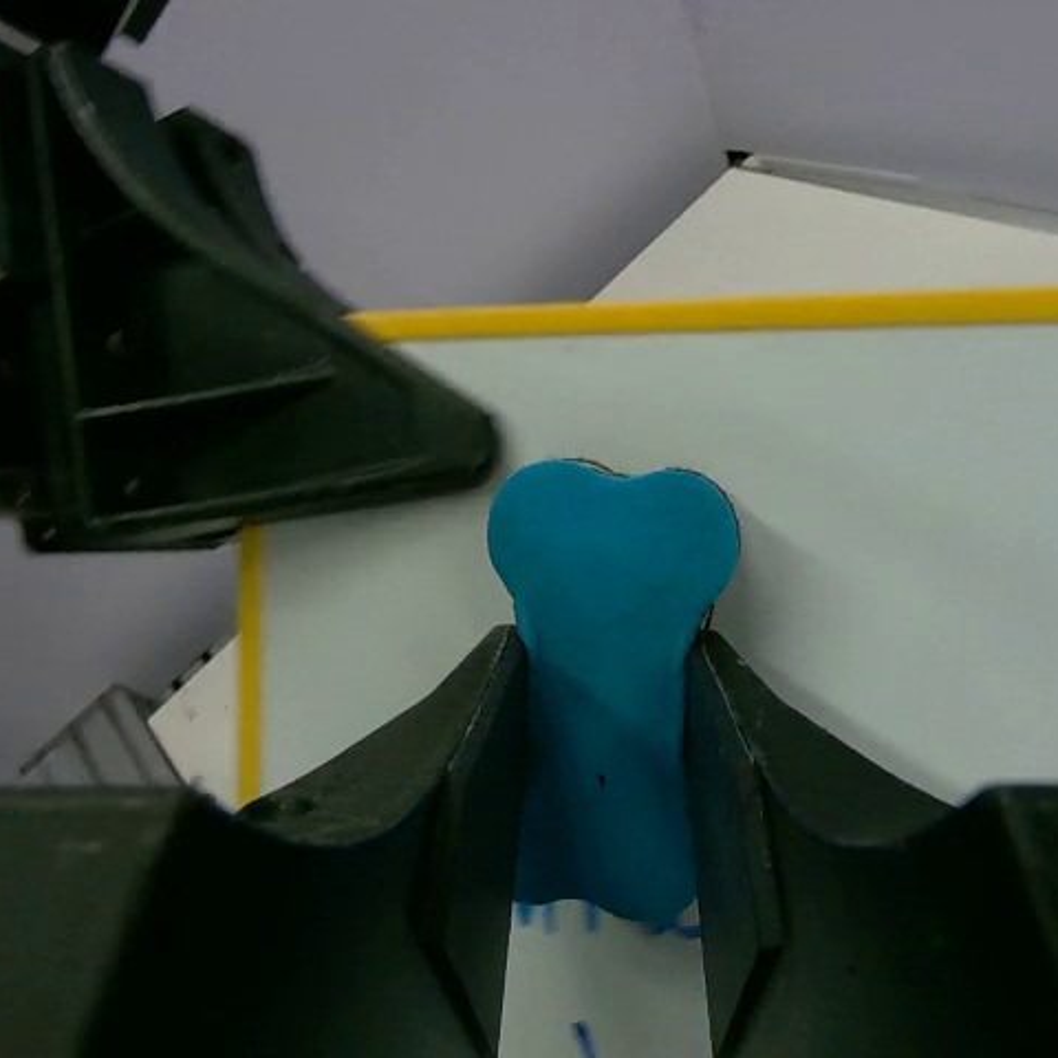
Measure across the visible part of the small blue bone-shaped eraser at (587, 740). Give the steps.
Actual size ≈ 6.7 cm
Endpoints: (568, 899), (621, 477)
Size in pixels = sqrt((621 - 568)^2 + (899 - 477)^2) = 425 px
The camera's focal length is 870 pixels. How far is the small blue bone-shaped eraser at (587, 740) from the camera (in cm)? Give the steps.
Distance = focal length * actual size / size in pixels = 870 * 6.7 / 425 = 13.7 cm
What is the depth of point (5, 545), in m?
0.579
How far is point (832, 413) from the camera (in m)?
0.156
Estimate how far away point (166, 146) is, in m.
0.185
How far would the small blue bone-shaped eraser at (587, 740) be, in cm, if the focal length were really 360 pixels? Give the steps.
Distance = focal length * actual size / size in pixels = 360 * 6.7 / 425 = 5.7 cm
